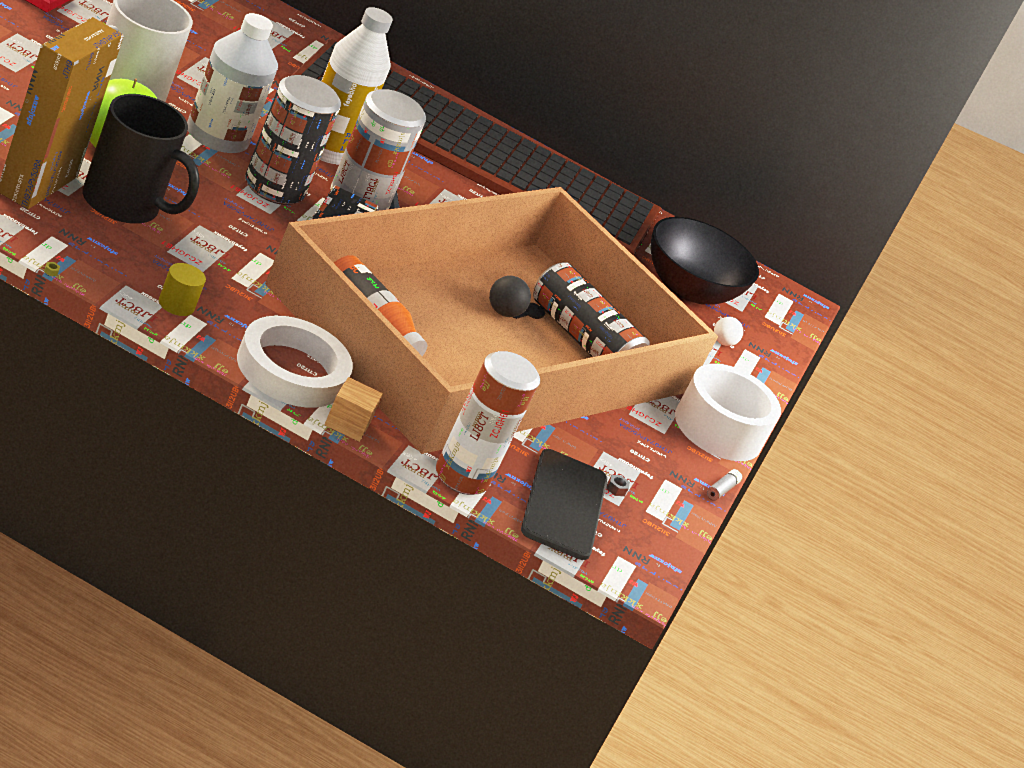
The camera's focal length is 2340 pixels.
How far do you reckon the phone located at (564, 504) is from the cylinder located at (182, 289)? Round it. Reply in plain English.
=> ~0.4 m
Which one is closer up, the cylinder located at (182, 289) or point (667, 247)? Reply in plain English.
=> The nearer one is the cylinder located at (182, 289).
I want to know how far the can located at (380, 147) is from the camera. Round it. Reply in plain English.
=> The can located at (380, 147) sits about 2.4 m away.
